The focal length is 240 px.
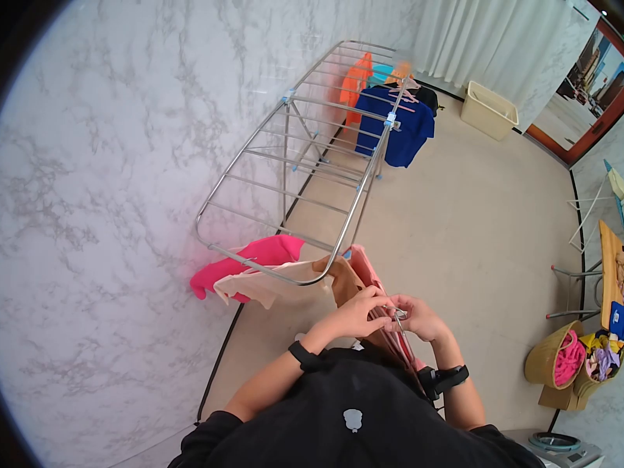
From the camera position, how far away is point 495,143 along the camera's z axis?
72.52 inches

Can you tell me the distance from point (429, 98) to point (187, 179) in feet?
4.293

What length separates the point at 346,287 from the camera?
66.5 cm

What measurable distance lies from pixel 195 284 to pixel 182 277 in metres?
0.070

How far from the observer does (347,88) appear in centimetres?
125.9

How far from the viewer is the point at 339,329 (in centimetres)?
39.5

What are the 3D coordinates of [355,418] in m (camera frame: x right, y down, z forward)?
(0.046, 0.218, 0.221)

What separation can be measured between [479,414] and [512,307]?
171.1cm

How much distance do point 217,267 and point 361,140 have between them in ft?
3.860

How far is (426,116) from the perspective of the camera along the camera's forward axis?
109.4 cm

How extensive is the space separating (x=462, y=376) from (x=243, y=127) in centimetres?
100.2

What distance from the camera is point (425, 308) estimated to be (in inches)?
15.88

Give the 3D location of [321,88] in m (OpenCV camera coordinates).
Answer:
(0.031, -0.885, 1.268)

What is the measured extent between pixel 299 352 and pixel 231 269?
0.438 meters

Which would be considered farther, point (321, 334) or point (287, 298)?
point (287, 298)

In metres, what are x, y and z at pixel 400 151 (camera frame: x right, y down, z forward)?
(0.554, -0.539, 1.404)

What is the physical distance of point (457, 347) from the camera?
0.342m

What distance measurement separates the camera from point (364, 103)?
111.8 centimetres

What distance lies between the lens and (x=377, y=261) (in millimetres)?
1581
